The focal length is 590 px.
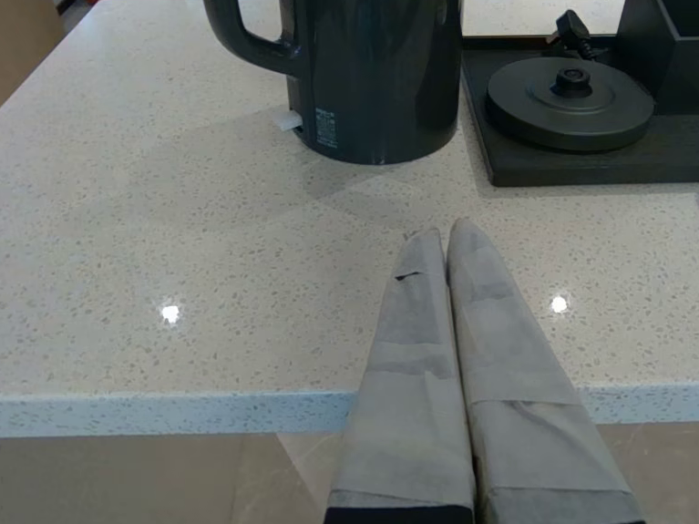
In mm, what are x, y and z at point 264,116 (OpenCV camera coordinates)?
(-74, -128, 531)

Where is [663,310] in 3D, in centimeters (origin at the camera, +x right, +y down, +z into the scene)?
(18.9, 2.9, 34.1)

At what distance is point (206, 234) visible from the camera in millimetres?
413

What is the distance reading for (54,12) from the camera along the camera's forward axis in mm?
2736

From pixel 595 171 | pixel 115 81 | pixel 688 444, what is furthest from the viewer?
pixel 688 444

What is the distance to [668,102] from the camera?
0.500m

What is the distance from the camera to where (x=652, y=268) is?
36.8 centimetres

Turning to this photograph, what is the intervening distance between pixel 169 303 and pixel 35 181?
0.186 m

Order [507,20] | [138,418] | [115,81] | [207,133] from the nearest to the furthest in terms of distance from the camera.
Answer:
[138,418]
[207,133]
[115,81]
[507,20]

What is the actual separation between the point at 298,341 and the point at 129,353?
0.314ft

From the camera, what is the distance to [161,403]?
32.1 centimetres

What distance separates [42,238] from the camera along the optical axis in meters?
0.420

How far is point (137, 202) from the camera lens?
1.459 feet

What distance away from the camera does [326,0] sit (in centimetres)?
39.9

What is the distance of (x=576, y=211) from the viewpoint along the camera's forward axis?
0.414 m

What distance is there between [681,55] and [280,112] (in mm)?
344

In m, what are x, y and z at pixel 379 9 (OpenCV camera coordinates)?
(0.021, -0.168, 0.398)

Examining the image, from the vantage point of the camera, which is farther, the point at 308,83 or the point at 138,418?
the point at 308,83

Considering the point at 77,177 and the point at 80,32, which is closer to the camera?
the point at 77,177

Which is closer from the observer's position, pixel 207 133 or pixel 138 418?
pixel 138 418

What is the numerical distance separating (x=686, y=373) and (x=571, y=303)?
0.241ft

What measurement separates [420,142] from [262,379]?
0.236 metres

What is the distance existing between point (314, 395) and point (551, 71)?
0.382m
